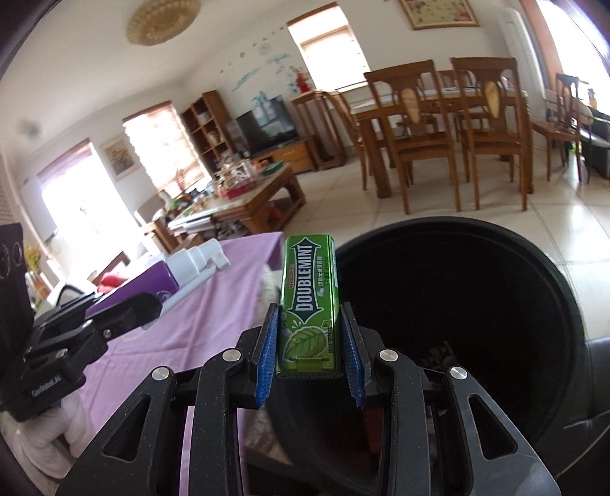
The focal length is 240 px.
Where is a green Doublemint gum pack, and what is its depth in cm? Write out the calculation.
Location: (309, 301)
Edges: (281, 305), (339, 303)
Apparent size = sqrt((339 - 281)^2 + (305 - 303)^2) = 58 px
Actual size ≈ 2.8 cm
Distance from the camera = focal length * actual size / apparent size = 240 * 2.8 / 58 = 11.6 cm
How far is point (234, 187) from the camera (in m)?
2.07
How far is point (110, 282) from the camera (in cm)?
136.6
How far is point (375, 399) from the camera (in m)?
0.07
